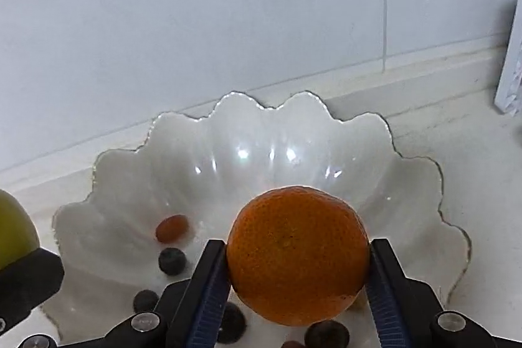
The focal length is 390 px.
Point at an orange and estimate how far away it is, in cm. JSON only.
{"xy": [296, 249], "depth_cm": 10.2}
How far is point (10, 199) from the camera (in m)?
0.115
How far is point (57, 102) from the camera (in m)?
0.286
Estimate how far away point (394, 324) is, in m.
0.084
